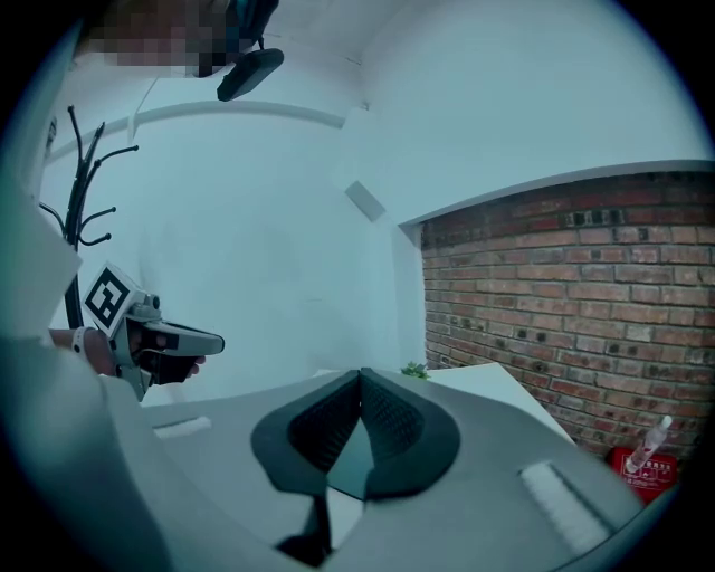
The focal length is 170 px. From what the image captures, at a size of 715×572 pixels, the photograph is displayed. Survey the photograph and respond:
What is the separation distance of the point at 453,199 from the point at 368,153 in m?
0.600

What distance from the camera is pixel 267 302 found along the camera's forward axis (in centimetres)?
69.8

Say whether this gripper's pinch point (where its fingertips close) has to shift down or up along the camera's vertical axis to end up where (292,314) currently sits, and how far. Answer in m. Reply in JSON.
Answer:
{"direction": "down", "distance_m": 0.080}

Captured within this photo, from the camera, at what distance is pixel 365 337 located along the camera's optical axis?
0.936 m

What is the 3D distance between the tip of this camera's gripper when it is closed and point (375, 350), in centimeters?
93.4

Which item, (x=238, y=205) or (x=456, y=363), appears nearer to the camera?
(x=238, y=205)

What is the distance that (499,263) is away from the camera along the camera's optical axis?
55.9 centimetres

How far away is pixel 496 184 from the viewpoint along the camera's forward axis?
0.403 m

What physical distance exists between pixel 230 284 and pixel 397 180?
925mm

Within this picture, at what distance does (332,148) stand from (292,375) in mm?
1273

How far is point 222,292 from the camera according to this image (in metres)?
0.607

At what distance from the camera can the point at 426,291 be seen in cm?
92.0

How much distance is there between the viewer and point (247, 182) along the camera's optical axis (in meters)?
0.636

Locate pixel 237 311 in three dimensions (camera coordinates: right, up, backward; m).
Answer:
(-0.514, -0.108, -0.635)

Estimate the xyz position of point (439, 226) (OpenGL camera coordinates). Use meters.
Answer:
(0.429, 0.310, -0.793)

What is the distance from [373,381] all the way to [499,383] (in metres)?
0.690

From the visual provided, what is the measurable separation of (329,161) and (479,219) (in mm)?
834

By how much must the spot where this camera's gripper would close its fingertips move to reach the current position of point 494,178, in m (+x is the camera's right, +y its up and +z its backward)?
(0.457, 0.406, -0.295)

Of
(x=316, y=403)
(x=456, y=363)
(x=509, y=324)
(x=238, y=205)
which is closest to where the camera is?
(x=316, y=403)

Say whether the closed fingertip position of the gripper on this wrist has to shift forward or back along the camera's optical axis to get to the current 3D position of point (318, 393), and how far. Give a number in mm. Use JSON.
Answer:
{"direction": "back", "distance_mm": 36}

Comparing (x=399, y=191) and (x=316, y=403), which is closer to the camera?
(x=316, y=403)

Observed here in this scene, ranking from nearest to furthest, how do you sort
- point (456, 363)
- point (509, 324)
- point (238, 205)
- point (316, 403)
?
point (316, 403)
point (509, 324)
point (238, 205)
point (456, 363)

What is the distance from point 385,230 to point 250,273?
692mm

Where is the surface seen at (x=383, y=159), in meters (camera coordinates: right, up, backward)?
(0.152, 0.710, -0.807)

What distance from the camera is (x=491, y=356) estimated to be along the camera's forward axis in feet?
1.970

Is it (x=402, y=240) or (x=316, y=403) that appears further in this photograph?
(x=402, y=240)

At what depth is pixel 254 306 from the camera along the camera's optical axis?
670 mm
